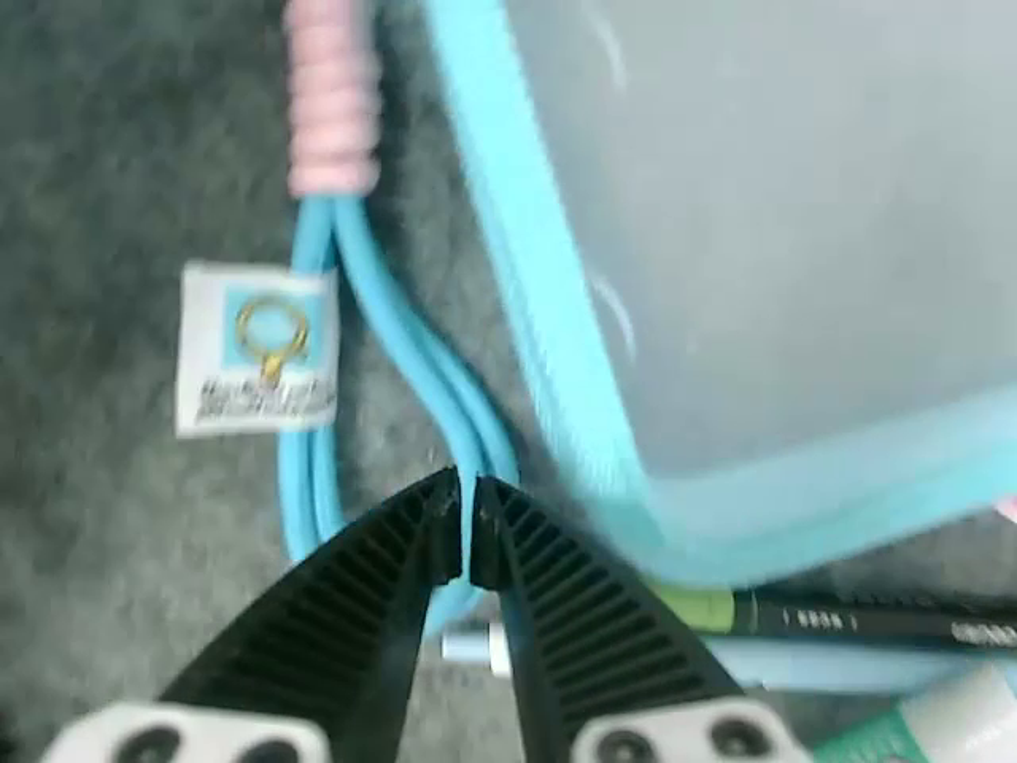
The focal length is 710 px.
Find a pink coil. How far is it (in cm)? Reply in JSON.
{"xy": [334, 64], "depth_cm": 12.0}
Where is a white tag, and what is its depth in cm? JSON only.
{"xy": [259, 325], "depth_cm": 13.6}
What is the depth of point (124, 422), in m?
0.144
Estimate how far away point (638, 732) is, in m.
0.073
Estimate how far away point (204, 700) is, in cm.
7.9
